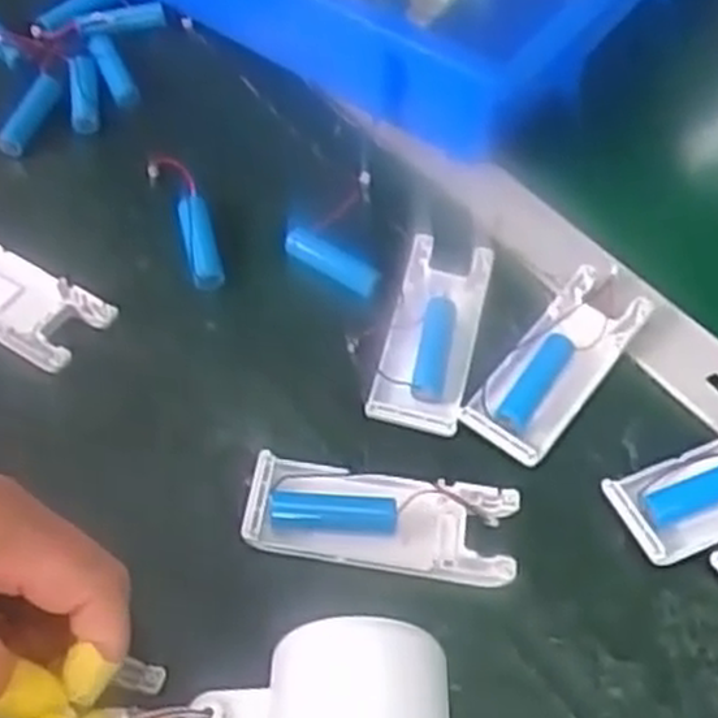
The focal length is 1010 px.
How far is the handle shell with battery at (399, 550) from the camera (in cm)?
40.4
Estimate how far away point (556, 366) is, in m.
0.442
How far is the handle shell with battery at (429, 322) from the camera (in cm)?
46.0
